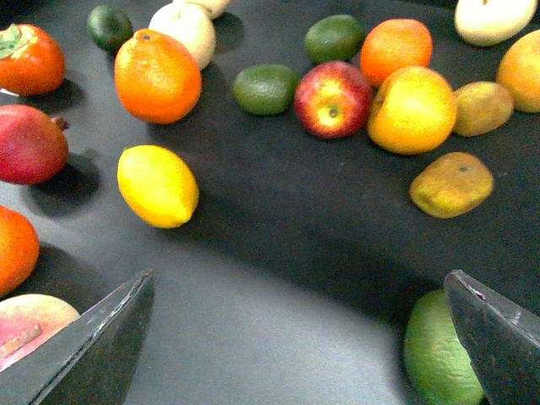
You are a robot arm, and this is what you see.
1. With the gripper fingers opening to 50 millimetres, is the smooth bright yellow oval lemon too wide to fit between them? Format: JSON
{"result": true}
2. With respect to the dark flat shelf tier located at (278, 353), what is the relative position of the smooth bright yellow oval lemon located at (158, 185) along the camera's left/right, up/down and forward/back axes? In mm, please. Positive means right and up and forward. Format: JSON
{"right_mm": -102, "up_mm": 133, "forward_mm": 26}
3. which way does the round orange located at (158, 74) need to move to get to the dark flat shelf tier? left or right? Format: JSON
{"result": "right"}
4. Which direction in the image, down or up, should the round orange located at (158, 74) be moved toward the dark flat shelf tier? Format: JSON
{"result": "down"}
